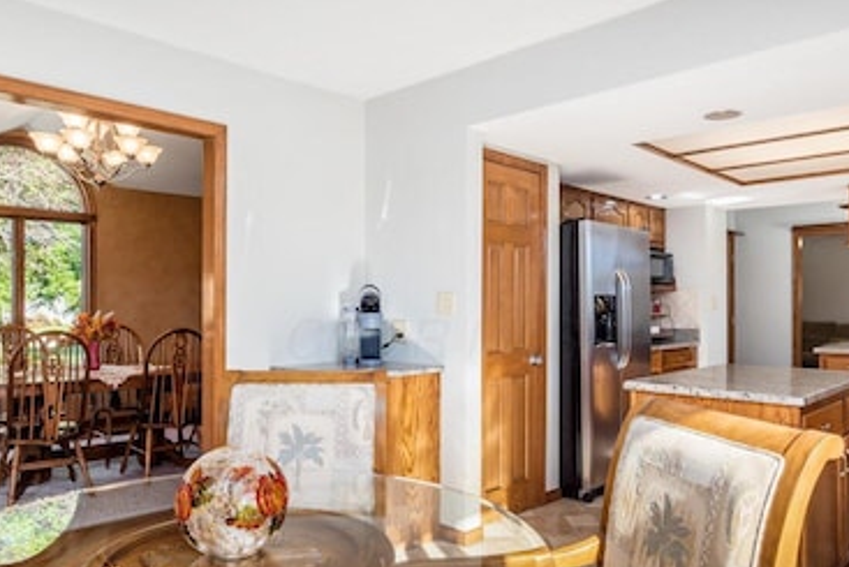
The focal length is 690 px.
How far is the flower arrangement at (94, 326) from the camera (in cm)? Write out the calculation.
Endpoints: (70, 328), (117, 323)
Actual size ≈ 31.9 cm
Size in pixels = √((117 − 70)² + (328 − 323)²) = 47 px
Distance from the camera = focal length × actual size / size in pixels = 690 × 31.9 / 47 = 468.3 cm
